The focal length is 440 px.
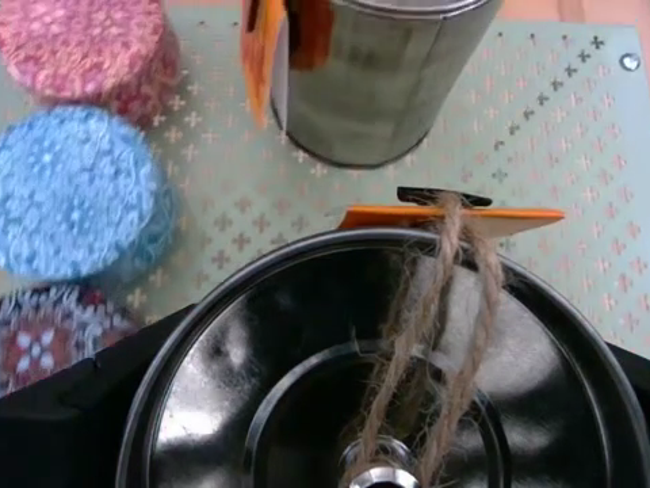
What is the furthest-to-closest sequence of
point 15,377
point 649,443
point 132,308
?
point 132,308 > point 15,377 > point 649,443

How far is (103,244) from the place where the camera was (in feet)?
0.46

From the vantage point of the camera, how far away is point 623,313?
7.28 inches

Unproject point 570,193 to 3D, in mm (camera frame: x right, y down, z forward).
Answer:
(111, -23, 200)

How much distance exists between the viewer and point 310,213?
18.8 cm

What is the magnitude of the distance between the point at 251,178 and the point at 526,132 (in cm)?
13.0

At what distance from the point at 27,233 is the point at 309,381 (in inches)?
4.59

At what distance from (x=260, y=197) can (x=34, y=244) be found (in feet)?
0.28

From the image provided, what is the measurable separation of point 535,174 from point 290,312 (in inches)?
6.74

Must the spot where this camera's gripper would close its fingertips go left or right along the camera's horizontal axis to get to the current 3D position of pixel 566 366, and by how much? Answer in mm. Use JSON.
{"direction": "right", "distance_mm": 32}

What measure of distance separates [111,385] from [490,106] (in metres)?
0.20

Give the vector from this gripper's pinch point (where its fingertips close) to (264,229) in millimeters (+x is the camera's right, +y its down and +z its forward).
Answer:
(-33, -26, 75)

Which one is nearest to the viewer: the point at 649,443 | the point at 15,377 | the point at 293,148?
the point at 649,443

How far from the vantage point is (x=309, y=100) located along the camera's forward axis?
0.503ft

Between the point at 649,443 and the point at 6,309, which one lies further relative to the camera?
the point at 6,309

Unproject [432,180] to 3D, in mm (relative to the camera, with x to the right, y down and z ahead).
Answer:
(48, -28, 196)

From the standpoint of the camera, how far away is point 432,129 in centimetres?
20.4

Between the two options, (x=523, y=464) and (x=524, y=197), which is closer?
(x=523, y=464)

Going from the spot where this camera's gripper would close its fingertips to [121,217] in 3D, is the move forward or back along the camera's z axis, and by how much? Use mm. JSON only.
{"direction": "forward", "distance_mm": 33}

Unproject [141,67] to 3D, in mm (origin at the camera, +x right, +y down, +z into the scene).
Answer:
(-67, -65, 159)

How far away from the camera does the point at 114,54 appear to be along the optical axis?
15.6 cm

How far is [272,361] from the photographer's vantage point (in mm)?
70

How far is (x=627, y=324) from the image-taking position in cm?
18.4

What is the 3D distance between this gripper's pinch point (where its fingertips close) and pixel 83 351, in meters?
0.08

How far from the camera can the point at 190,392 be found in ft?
0.23

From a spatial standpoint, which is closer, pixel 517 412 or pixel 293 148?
pixel 517 412
